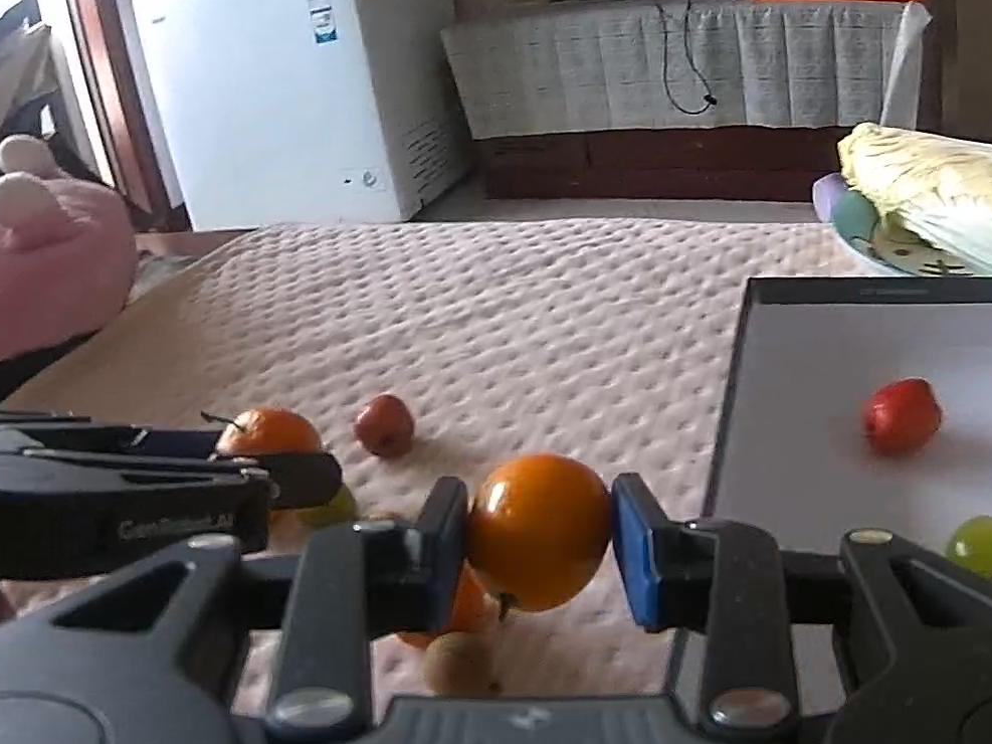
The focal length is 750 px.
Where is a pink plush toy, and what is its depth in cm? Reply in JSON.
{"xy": [22, 266], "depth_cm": 48.9}
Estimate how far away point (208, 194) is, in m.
2.197
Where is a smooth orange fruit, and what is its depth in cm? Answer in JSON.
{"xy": [542, 516], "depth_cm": 13.1}
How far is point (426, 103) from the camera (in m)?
2.061
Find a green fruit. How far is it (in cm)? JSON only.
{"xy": [983, 547], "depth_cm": 22.1}
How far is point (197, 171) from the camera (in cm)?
216.1
